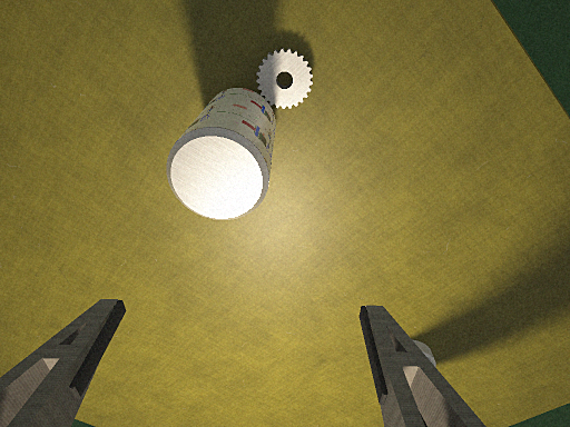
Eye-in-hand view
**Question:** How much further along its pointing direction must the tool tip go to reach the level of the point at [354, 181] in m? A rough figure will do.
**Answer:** The along-axis distance from the fingertips to the point at [354, 181] works out to 0.25m.

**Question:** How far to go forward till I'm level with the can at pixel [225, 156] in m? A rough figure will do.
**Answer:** The approach-axis offset between the TCP and the can at pixel [225, 156] is 0.13m.

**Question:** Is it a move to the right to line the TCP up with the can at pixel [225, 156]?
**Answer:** nope

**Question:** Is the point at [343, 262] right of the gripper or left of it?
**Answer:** With respect to the fingers, the point at [343, 262] is located on the right.

